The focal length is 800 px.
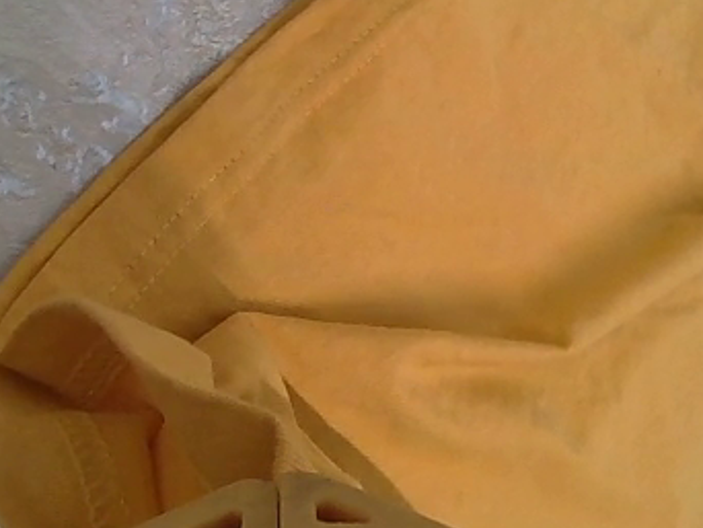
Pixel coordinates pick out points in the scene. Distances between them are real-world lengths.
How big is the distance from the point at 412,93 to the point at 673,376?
7.03 inches

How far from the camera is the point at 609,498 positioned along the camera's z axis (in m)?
0.309

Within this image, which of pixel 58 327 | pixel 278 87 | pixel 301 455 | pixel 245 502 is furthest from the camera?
pixel 278 87

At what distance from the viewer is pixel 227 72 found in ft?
0.641

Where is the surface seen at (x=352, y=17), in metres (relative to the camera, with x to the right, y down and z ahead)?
(0.000, -0.068, 0.217)

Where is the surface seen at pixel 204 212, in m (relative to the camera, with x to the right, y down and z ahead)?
(-0.036, -0.012, 0.191)

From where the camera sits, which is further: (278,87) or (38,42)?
(278,87)

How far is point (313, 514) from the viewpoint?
0.082 m

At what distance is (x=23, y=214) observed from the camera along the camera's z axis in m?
0.165

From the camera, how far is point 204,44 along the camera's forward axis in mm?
192

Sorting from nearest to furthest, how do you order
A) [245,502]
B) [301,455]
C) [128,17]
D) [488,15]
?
[245,502]
[301,455]
[128,17]
[488,15]

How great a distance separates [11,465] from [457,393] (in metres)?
0.138

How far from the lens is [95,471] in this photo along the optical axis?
154mm

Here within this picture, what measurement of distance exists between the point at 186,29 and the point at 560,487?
20.0 cm

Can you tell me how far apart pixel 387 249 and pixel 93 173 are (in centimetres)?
9.0

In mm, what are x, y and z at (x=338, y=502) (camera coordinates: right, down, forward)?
(-2, 25, 85)

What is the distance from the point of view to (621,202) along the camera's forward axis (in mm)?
313

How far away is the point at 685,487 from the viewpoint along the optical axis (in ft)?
1.144

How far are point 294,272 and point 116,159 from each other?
57 mm

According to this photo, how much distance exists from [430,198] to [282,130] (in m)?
0.058

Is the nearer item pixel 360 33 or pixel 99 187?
pixel 99 187

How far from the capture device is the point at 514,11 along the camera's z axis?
0.266m

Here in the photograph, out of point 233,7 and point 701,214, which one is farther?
point 701,214
